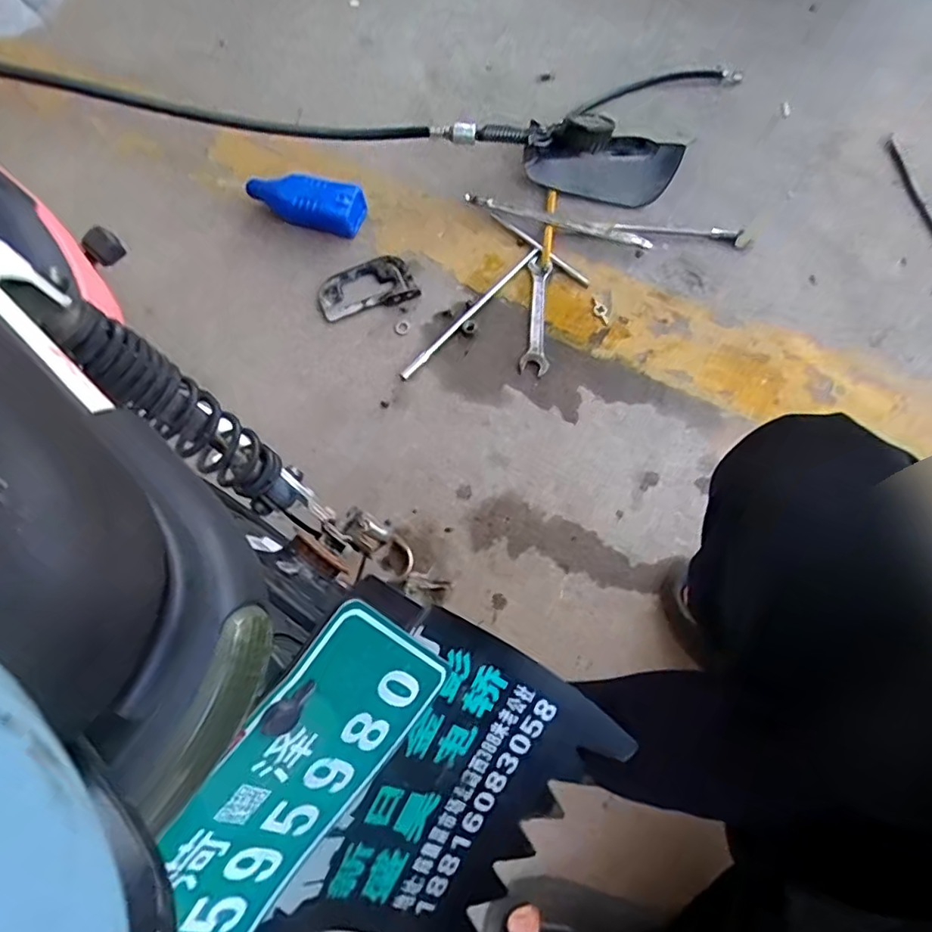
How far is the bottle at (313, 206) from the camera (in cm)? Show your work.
Opposite edges: (245, 190), (366, 214)
Real size ≈ 19.1 cm
Apparent size = √((366 - 245)² + (214 - 190)²) = 123 px
Focal length ≈ 590 px
Distance = focal length × real size / apparent size = 590 × 19.1 / 123 = 91.6 cm
